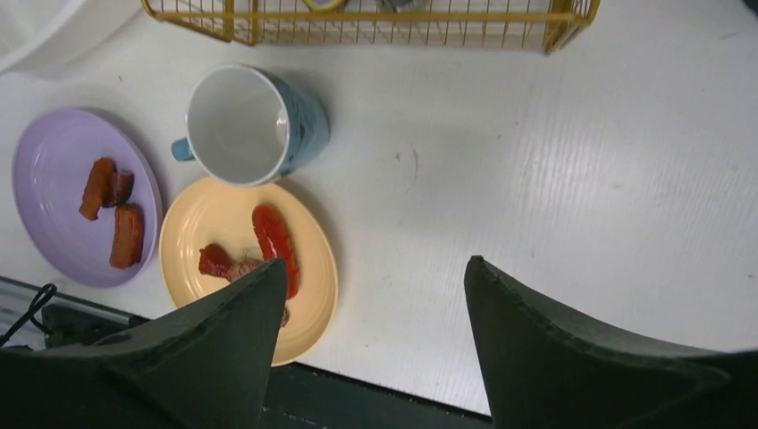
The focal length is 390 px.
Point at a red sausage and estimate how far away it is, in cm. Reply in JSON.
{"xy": [272, 234], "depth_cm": 35.7}
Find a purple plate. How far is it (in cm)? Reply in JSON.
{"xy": [70, 138], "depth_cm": 41.9}
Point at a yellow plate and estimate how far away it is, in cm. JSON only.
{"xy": [209, 216], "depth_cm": 39.6}
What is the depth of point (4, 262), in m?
0.509
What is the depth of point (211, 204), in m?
0.389
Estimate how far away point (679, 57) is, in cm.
27.1
